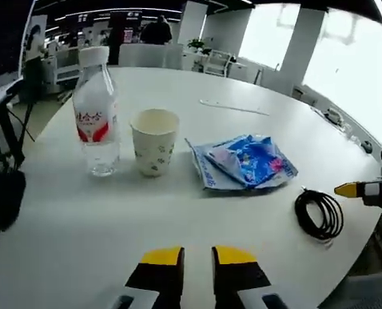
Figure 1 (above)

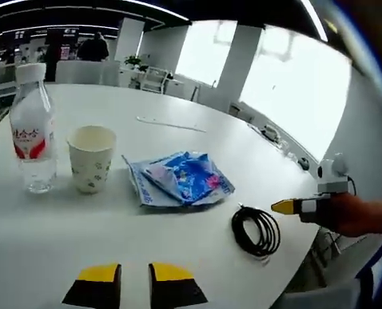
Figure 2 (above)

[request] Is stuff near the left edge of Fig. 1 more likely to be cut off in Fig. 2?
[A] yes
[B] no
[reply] [A]
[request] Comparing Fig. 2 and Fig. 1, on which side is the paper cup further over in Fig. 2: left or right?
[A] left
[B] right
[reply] [A]
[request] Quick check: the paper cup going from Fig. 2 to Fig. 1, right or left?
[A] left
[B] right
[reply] [B]
